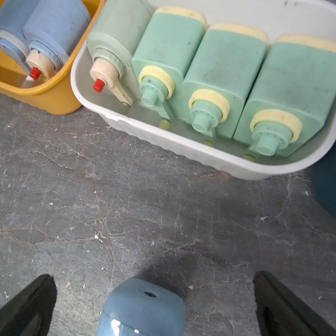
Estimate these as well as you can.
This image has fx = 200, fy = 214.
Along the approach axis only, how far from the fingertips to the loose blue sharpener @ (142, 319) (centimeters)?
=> 1.3 centimeters
